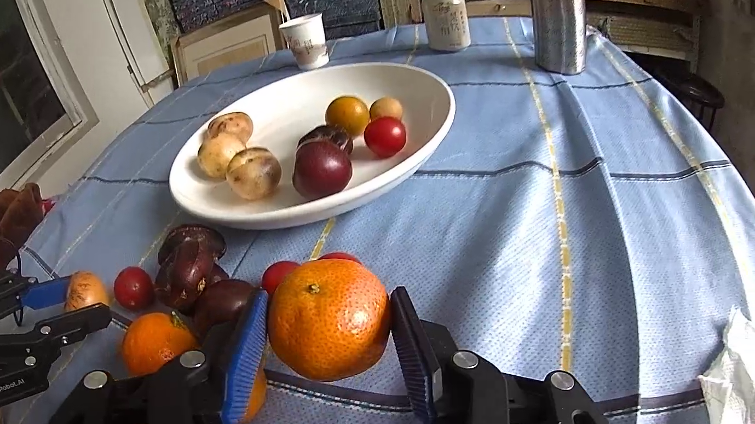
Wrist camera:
If this scene were split into depth-ordered layers for compositing, would the layer for the mandarin at (329, 307) sit above the layer for the paper cup?
A) no
B) yes
Answer:
B) yes
Cutting a taut straight cable from the camera to each object, which object, the paper cup or the mandarin at (329, 307), gets the longer cable?
A) the mandarin
B) the paper cup
Answer:
B) the paper cup
